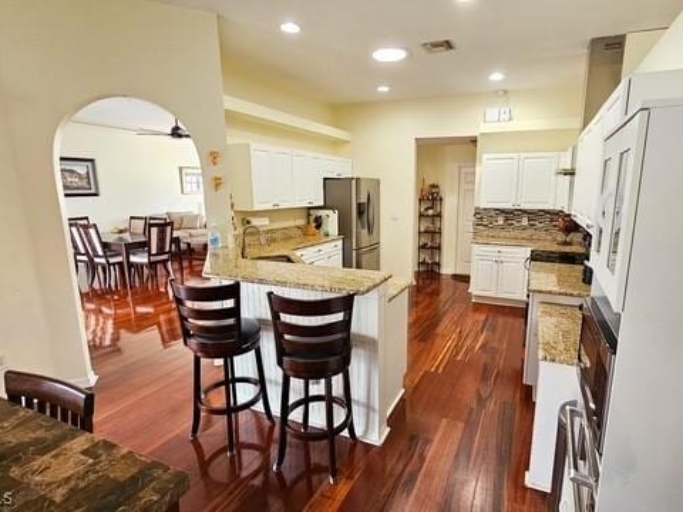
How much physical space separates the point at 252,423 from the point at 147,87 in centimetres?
259

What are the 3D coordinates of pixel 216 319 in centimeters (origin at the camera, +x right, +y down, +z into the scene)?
(-69, 36, 222)

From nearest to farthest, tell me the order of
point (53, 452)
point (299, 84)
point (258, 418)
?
point (53, 452) → point (258, 418) → point (299, 84)

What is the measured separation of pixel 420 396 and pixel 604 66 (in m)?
3.46

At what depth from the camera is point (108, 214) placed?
25.8ft

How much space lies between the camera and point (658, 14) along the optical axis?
2618 millimetres

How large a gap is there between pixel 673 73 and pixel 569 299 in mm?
1487

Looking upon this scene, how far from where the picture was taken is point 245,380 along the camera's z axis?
2604mm

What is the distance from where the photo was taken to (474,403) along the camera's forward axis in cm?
272

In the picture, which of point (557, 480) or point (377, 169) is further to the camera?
point (377, 169)

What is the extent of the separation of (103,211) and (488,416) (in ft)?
25.9

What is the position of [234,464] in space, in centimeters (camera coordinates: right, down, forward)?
(-61, 122, 226)

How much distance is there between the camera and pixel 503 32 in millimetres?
3081

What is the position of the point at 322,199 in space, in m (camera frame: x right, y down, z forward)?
(-0.25, -0.83, 5.52)

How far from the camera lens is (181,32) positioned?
3.06 meters

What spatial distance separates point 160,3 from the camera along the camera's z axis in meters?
2.96

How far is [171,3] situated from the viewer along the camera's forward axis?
2965 mm

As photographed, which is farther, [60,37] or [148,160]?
[148,160]

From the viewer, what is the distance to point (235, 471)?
2204 millimetres

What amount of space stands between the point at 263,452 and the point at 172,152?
827 centimetres

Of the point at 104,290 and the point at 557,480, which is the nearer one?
the point at 557,480

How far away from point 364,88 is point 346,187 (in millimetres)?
1351

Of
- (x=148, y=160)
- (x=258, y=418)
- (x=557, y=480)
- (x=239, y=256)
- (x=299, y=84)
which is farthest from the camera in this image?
(x=148, y=160)
